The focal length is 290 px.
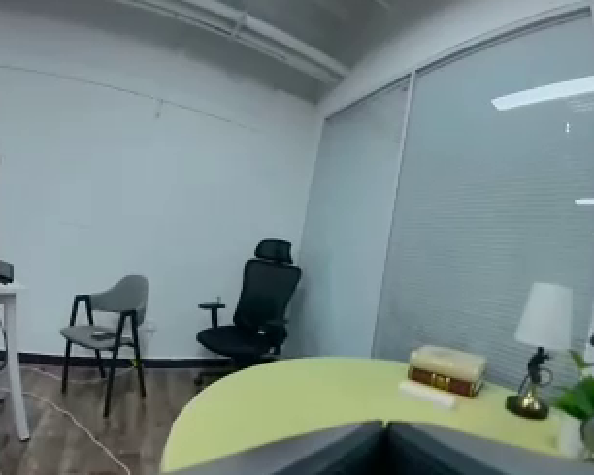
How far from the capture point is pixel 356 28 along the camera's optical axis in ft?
8.293

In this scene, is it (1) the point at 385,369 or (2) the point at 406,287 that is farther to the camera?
(2) the point at 406,287

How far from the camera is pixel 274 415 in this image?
0.565 metres

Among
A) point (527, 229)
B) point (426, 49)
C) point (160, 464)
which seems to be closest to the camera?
point (527, 229)

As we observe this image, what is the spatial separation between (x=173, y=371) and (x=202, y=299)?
2.176ft

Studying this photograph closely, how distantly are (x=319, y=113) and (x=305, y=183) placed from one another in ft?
2.423

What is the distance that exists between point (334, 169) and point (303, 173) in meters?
0.553

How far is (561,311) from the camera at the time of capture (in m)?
0.533

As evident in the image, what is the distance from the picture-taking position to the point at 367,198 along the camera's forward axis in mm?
1885

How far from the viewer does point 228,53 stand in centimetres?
262.4

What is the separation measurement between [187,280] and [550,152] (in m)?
2.587

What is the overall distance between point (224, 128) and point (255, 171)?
1.520ft

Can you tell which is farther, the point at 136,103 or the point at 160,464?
the point at 136,103

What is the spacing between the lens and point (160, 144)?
2407 mm

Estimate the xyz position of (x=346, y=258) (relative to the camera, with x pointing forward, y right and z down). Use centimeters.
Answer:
(197.2, 33.3, 14.4)

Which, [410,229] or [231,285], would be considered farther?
[231,285]

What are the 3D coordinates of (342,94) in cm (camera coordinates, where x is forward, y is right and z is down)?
(251.6, 36.0, -129.7)

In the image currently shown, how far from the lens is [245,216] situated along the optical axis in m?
2.660

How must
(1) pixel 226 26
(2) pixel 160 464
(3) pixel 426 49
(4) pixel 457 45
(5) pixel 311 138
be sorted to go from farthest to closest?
1. (5) pixel 311 138
2. (1) pixel 226 26
3. (3) pixel 426 49
4. (4) pixel 457 45
5. (2) pixel 160 464

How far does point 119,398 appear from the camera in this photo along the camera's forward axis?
5.782 feet

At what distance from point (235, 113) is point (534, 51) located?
233.0 centimetres

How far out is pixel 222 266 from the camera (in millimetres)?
2583

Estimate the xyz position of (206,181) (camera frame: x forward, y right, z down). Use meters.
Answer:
(2.546, -0.769, -0.478)
